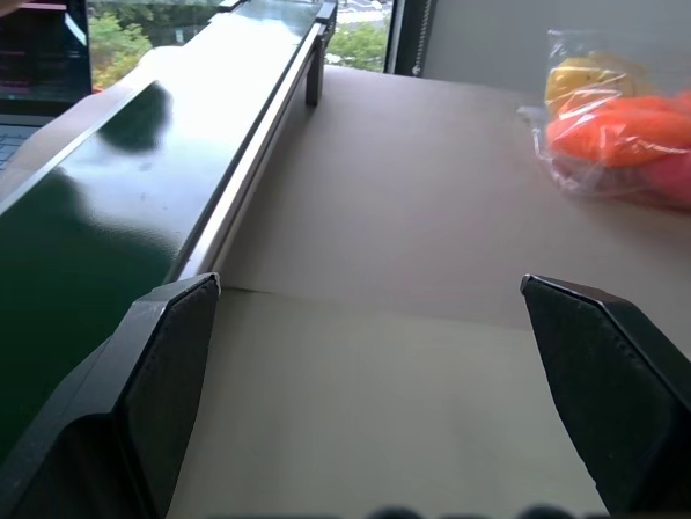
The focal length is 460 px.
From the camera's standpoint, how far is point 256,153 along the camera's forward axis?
0.227m

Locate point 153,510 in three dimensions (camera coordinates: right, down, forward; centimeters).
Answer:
(-2.9, 3.7, 6.6)

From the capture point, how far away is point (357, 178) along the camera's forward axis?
0.316 meters

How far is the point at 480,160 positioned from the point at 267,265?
0.206m

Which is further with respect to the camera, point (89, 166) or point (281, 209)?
point (281, 209)

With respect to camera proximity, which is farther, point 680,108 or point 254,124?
point 680,108

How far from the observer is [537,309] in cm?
10.1

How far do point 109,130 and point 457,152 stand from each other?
0.251 metres

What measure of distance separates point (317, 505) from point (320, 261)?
0.126 m

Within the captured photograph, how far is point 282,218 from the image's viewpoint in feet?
0.890

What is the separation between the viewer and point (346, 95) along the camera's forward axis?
44.0cm

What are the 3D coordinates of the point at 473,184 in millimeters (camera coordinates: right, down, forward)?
(92, -54, 330)

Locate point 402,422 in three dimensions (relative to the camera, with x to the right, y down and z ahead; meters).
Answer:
(0.022, 0.064, 0.180)

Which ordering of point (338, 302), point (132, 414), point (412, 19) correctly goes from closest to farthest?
point (132, 414) → point (338, 302) → point (412, 19)

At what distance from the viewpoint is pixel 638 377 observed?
6.7 centimetres

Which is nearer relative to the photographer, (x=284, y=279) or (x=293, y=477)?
(x=293, y=477)

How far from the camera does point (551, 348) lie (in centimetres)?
9.4

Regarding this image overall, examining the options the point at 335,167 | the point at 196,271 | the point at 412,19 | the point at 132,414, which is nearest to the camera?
the point at 132,414

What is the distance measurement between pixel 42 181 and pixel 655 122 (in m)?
0.379

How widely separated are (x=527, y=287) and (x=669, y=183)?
303mm

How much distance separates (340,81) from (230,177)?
30.5 centimetres

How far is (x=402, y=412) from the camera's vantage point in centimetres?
18.3

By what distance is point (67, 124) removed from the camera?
0.860ft
